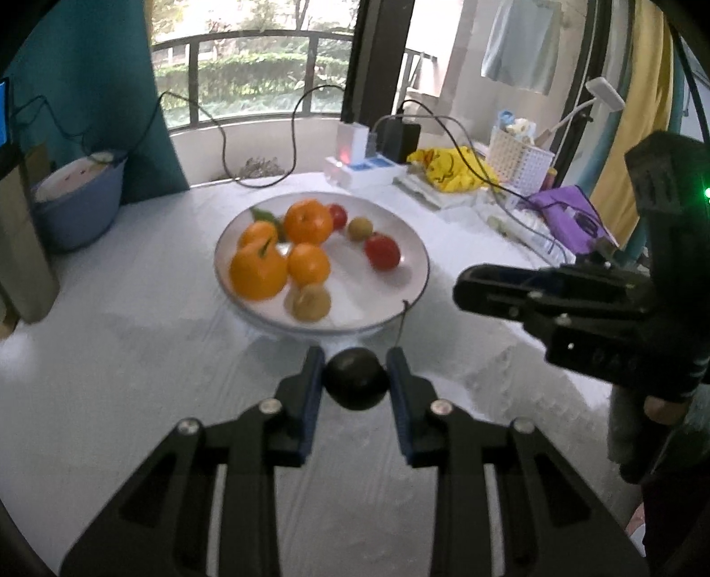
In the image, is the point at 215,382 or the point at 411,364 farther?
the point at 411,364

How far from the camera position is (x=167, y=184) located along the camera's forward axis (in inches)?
11.39

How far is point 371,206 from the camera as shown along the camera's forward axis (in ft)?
0.911

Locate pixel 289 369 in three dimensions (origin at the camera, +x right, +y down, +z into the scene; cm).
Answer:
(-4.3, 5.4, 17.3)

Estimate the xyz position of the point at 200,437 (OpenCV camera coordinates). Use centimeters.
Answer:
(-4.4, 4.2, 6.1)

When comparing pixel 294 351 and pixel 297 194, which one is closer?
pixel 294 351

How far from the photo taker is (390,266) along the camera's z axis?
9.31 inches

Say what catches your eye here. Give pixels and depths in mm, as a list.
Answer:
- fruit plate (413, 248): 244 mm
- desk (130, 356): 148 mm

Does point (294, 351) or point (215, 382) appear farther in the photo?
point (294, 351)

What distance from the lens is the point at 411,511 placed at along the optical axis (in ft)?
0.385

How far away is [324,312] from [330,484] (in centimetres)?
11.3

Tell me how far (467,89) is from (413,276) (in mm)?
2174

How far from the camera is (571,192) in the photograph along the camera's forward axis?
40.5 centimetres

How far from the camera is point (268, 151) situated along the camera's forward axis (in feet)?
5.173

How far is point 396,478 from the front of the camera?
13.2cm

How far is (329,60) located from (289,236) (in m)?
1.907

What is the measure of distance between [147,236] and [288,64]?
1782 mm

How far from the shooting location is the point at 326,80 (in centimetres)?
151.0
